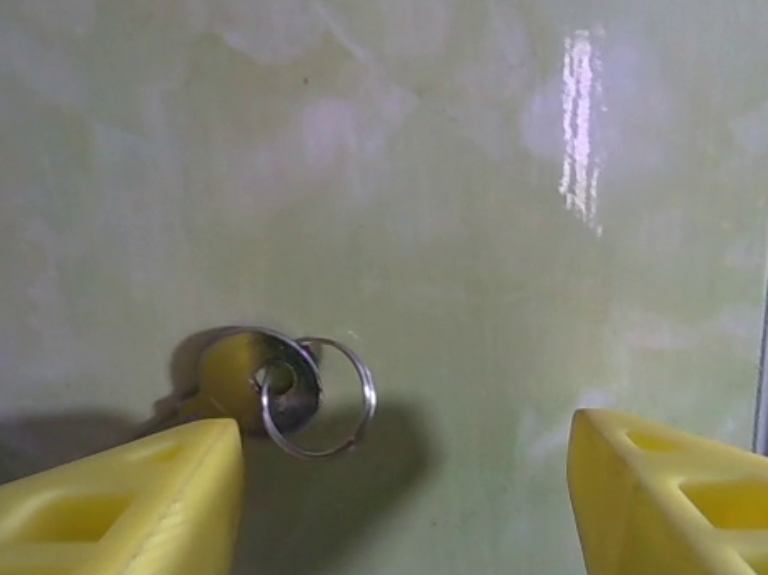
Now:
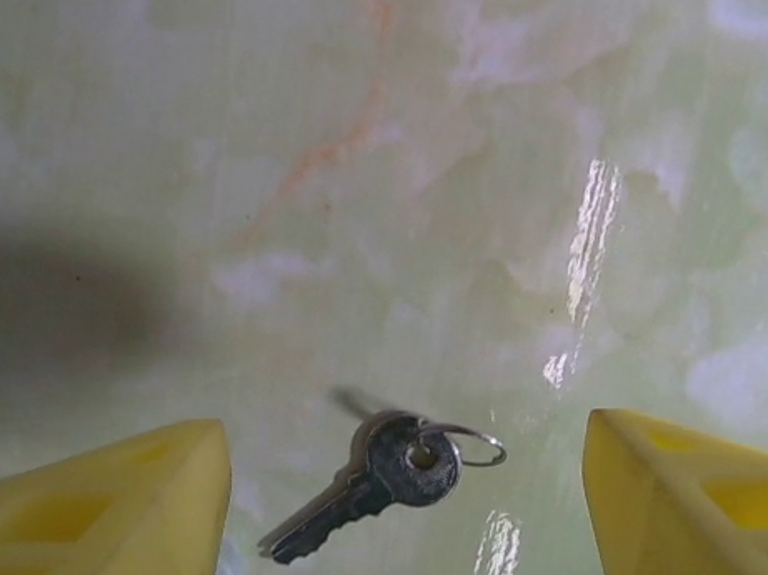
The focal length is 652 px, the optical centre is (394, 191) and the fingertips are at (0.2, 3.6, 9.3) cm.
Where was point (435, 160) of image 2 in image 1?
out of view
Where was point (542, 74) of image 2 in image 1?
out of view
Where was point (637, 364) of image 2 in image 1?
[447, 125]
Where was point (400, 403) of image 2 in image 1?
[156, 266]
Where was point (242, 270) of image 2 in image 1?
out of view
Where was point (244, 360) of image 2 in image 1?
out of view
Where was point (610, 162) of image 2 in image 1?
out of view
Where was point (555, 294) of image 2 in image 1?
[303, 57]
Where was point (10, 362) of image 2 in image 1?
out of view
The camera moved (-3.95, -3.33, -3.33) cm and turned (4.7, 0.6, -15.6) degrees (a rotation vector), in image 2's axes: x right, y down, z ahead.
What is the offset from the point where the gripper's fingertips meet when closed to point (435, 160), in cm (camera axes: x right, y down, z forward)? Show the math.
Match in image 1: out of view, so can't triangulate
Depth ~ 11.8 cm
Right of the camera = (x - centre x) * depth / focal length = (435 - 394) * 11.8 / 652 = 0.7 cm
Down from the camera = (y - centre y) * depth / focal length = (160 - 191) * 11.8 / 652 = -0.6 cm
From the fingertips = (right, down, depth) - fingertips = (0.7, -0.6, 11.8) - (0.2, 3.6, 9.3) = (0.5, -4.2, 2.5) cm
Between the fingers? no
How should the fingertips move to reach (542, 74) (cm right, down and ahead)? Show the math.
Match in image 1: out of view, so can't triangulate
Depth ~ 11.6 cm
Right of the camera = (x - centre x) * depth / focal length = (542 - 394) * 11.6 / 652 = 2.6 cm
Down from the camera = (y - centre y) * depth / focal length = (74 - 191) * 11.6 / 652 = -2.1 cm
From the fingertips = (right, down, depth) - fingertips = (2.6, -2.1, 11.6) - (0.2, 3.6, 9.3) = (2.4, -5.7, 2.3) cm
Between the fingers? no
